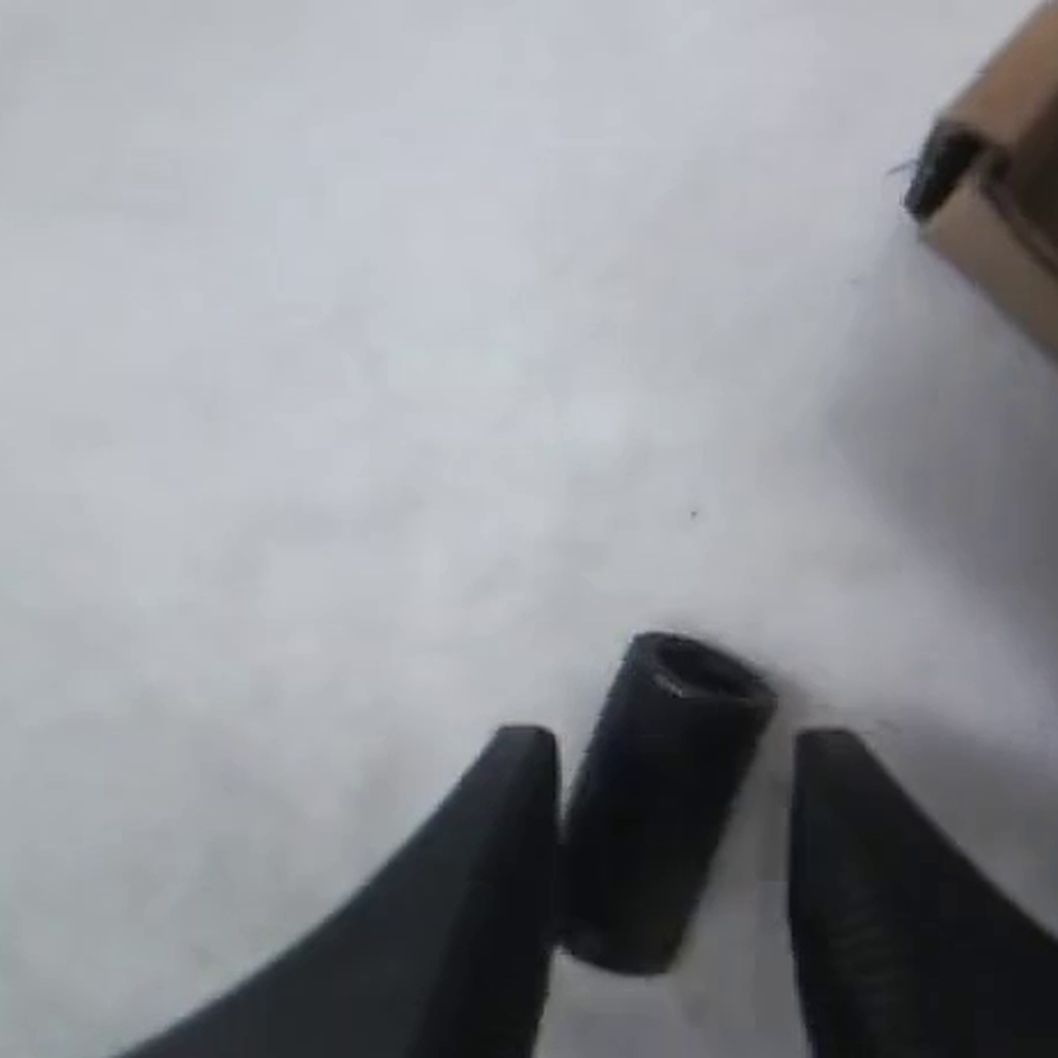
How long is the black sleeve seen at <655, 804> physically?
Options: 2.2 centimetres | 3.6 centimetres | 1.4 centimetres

3.6 centimetres

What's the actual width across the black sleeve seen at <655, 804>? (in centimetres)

1.7 centimetres.

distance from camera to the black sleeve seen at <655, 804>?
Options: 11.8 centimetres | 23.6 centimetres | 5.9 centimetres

11.8 centimetres

